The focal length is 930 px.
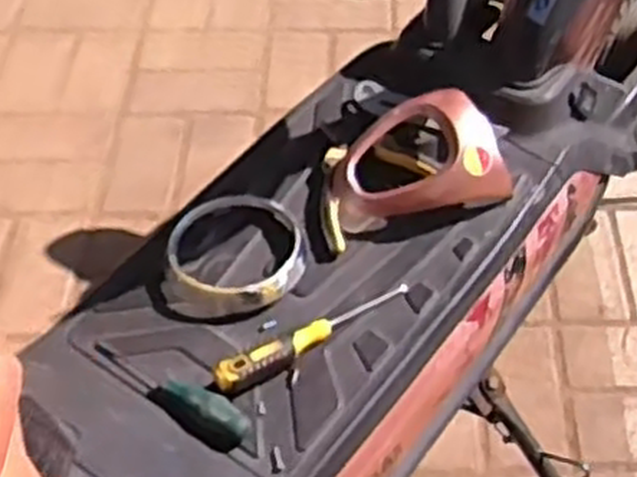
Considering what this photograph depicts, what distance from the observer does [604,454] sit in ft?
3.204

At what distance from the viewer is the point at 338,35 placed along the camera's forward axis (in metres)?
1.449

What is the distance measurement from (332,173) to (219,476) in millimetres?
276

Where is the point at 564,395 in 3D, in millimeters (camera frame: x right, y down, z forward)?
(279, 180, 1030)

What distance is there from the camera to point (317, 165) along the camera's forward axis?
2.735 ft

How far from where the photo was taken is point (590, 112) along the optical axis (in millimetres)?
850

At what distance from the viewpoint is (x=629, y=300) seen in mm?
1112

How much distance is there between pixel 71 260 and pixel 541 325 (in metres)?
0.587

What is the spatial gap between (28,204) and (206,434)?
0.682 metres

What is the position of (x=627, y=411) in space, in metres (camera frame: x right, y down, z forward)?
(0.347, 0.196, 1.007)

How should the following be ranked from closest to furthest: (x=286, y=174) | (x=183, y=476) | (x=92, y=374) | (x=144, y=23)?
1. (x=183, y=476)
2. (x=92, y=374)
3. (x=286, y=174)
4. (x=144, y=23)

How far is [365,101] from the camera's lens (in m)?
0.855

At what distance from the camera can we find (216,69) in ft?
4.702

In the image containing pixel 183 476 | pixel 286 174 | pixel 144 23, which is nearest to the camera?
pixel 183 476

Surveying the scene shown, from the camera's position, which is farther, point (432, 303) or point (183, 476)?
point (432, 303)

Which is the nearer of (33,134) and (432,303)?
(432,303)

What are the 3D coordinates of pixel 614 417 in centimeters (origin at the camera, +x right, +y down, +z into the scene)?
(32.9, 20.0, 100.0)

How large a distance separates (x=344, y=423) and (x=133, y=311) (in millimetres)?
194

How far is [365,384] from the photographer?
2.312 feet

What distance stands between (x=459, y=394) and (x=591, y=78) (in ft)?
1.064

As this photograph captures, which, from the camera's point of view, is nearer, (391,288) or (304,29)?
(391,288)

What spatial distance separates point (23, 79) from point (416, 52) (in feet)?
2.583

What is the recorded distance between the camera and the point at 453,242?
77.2 cm
